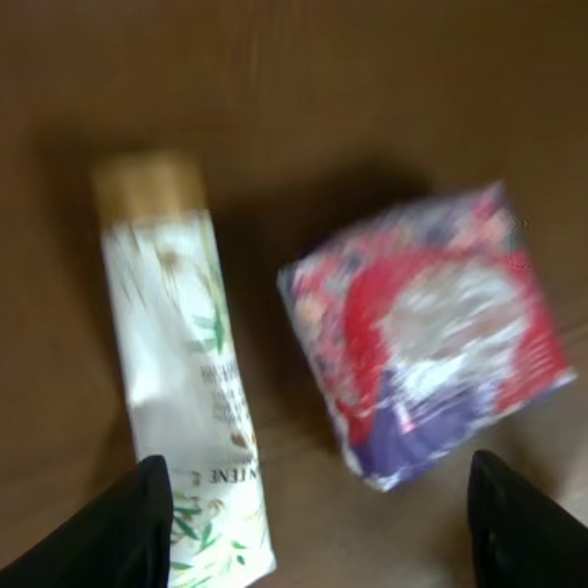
Operator: What's the remaining forward stroke to the cork-capped tube @ (x=146, y=182) (cm)? Reply in plain English.
Robot: The fingertips would come level with the cork-capped tube @ (x=146, y=182) after a forward move of 14.5 cm.
Operator: lateral/vertical alignment correction for the cork-capped tube @ (x=146, y=182)
In cm, please. Reply in plain English.
Robot: The in-plane displacement between the gripper axis and the cork-capped tube @ (x=146, y=182) amounts to 7.2 cm to the left and 1.8 cm up.
